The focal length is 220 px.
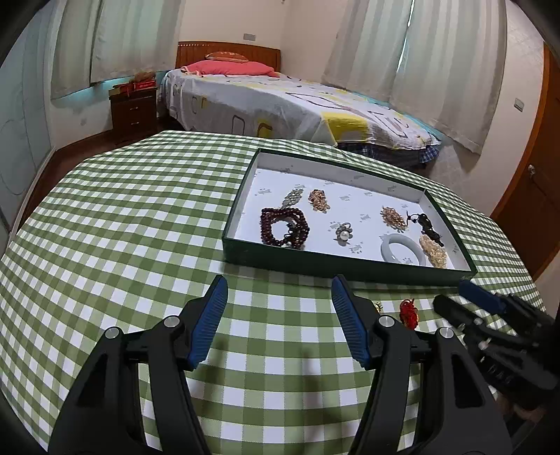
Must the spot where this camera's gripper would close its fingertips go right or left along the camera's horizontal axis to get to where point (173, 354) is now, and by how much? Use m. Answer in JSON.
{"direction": "left", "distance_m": 0.035}

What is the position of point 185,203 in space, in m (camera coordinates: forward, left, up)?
(0.258, 0.122, 0.029)

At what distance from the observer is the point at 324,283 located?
0.671 ft

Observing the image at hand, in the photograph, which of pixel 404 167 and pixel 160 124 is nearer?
pixel 404 167

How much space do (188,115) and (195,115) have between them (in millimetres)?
163

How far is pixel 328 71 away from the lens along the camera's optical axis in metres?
1.772

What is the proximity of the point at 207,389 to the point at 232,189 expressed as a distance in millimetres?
249

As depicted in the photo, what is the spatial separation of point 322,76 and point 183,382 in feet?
8.210

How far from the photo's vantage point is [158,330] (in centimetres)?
6.3

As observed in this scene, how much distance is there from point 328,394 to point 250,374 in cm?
6.1

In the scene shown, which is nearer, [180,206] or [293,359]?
[293,359]

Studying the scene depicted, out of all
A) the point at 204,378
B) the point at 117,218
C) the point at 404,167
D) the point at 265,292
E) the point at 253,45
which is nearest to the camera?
the point at 204,378

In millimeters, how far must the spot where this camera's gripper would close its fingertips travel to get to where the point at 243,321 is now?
61

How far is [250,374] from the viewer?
5.12 inches

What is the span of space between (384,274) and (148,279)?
0.760ft

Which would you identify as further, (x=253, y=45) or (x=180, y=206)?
(x=253, y=45)

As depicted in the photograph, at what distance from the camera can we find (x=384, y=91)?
1.444 m

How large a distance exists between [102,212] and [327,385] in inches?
12.65

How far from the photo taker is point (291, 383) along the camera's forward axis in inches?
5.07

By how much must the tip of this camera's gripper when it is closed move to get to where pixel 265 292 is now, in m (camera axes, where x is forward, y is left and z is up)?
(0.056, 0.013, -0.025)

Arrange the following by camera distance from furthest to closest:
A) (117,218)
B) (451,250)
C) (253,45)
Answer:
(253,45), (451,250), (117,218)

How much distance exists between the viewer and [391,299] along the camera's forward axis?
7.81 inches

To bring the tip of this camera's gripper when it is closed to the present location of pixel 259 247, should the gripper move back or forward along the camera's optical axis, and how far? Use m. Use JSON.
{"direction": "forward", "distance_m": 0.052}

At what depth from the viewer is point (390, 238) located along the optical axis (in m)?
0.258

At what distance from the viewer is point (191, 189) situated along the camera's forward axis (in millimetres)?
283

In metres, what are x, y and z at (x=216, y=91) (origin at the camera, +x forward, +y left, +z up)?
(0.887, 0.318, 0.664)

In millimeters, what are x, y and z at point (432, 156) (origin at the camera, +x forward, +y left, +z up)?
(1201, -1079, 493)
